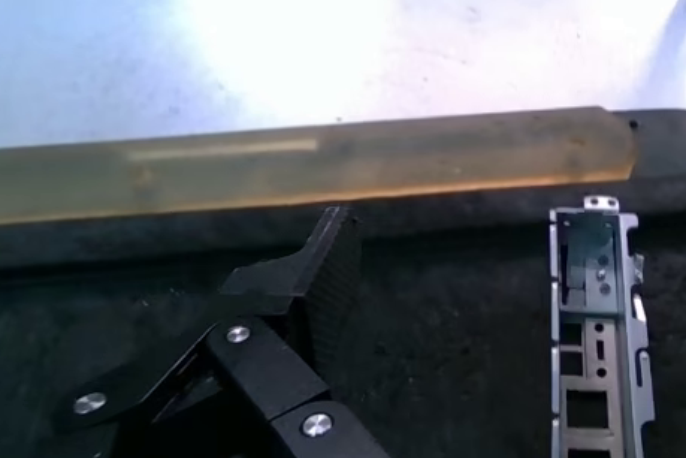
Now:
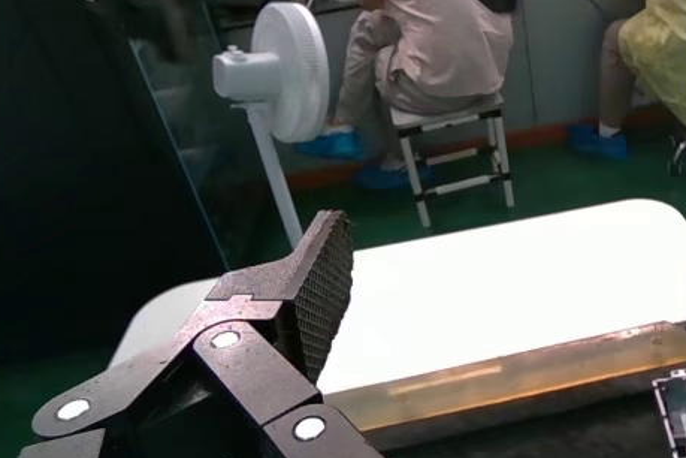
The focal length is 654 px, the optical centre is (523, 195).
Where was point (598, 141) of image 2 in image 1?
out of view
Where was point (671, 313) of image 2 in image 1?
[615, 95]
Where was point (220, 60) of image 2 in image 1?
out of view
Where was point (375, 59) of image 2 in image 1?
out of view
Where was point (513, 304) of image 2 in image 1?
[373, 43]
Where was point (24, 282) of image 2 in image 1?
out of view
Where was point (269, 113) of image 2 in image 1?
out of view
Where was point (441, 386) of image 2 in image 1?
[207, 162]
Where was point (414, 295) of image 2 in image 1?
[226, 7]
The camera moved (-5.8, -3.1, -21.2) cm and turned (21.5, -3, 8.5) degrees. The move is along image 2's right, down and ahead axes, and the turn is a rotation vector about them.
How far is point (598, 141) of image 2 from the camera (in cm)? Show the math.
Match in image 1: out of view, so can't triangulate
Depth ~ 259.8 cm
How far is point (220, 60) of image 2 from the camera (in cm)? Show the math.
Match in image 1: out of view, so can't triangulate
Depth ~ 151.9 cm
